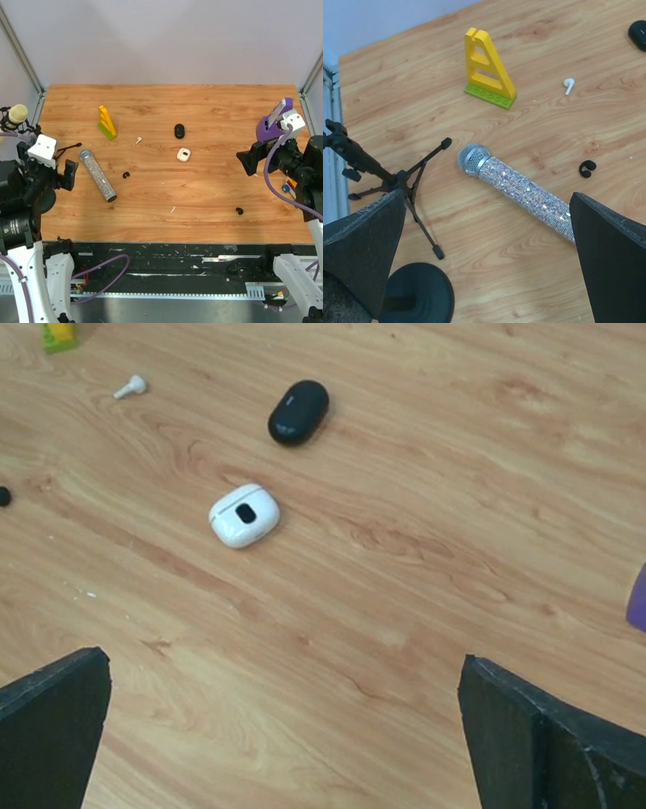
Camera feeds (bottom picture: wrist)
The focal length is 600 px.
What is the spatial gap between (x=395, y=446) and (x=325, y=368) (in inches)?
4.28

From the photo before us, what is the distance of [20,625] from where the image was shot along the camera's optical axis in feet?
1.524

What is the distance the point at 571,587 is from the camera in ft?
1.482

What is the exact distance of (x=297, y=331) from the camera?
1.913ft

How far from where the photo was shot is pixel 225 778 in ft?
1.326

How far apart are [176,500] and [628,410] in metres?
0.393

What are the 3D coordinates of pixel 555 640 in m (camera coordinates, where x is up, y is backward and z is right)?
(-0.055, -0.434, 0.169)

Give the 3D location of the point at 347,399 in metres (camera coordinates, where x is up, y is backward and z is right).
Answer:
(0.149, -0.544, 0.021)

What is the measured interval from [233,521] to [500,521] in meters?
0.211

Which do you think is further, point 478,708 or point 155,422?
point 155,422

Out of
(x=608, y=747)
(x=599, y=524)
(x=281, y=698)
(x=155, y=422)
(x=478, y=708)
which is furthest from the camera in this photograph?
(x=155, y=422)

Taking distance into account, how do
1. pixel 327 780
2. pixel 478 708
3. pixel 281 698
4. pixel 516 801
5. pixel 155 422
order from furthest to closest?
pixel 155 422 → pixel 281 698 → pixel 327 780 → pixel 478 708 → pixel 516 801

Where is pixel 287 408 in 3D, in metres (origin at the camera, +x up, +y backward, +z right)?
(0.133, -0.513, -0.031)

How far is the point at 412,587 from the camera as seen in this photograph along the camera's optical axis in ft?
1.507

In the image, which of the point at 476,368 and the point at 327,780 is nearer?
the point at 327,780

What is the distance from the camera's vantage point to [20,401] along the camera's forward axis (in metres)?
0.568

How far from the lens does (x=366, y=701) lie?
16.63 inches

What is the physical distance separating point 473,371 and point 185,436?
0.265m

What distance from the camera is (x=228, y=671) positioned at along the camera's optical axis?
438 millimetres

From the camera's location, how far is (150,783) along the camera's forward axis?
0.406 meters

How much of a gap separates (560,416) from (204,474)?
0.309m

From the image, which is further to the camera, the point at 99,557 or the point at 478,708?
the point at 99,557

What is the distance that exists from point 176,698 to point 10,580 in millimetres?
180
